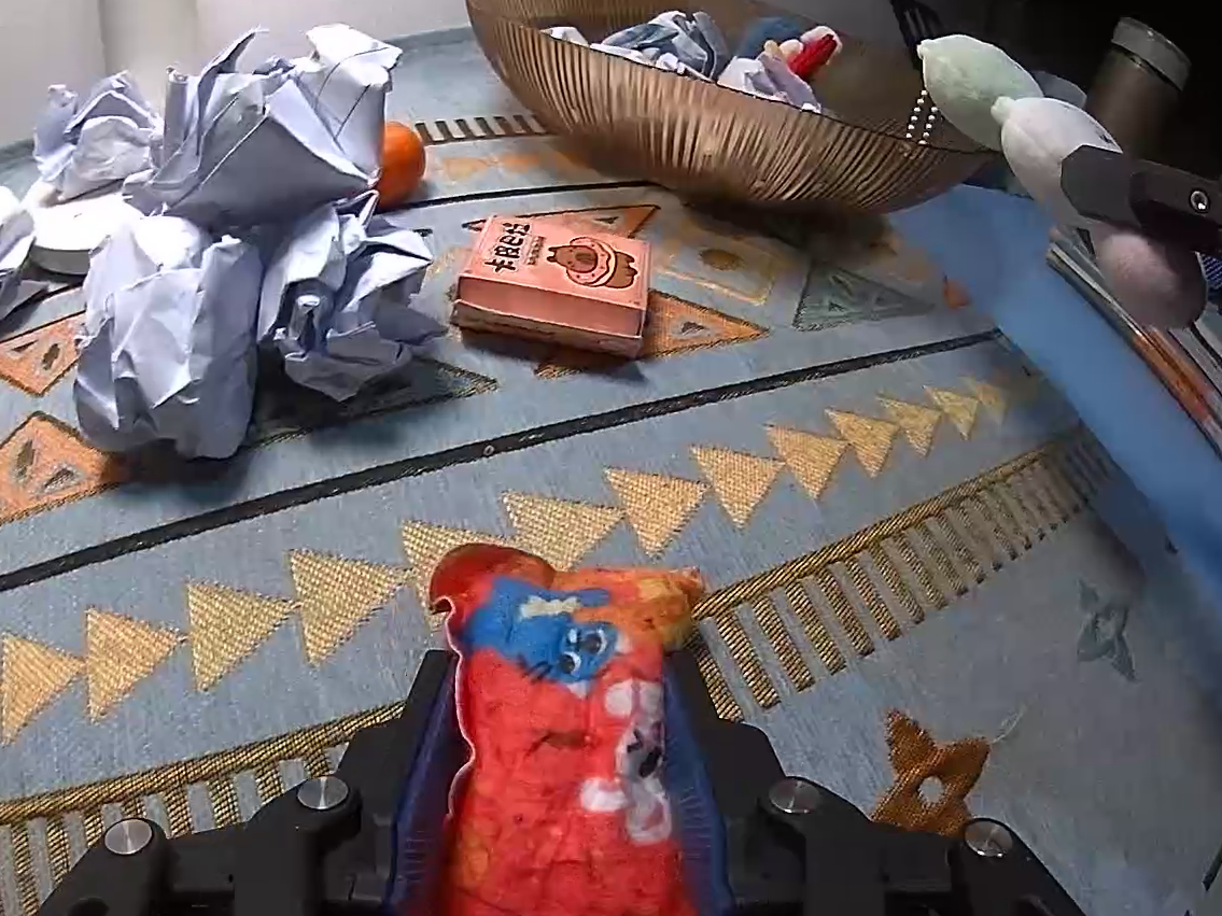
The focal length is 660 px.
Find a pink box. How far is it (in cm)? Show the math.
Position in the image: (541, 278)
Opposite edges: (467, 264), (647, 296)
Size in pixels = √((647 − 467)² + (296 − 264)²) = 183 px
Physical size ≈ 5.4 cm
Distance from the camera = focal length × physical size ÷ size in pixels = 660 × 5.4 ÷ 183 = 19.5 cm
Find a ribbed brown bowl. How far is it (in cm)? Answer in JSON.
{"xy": [882, 152], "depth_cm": 18.6}
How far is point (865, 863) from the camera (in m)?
0.062
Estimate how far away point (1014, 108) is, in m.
0.123
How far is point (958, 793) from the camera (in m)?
0.125
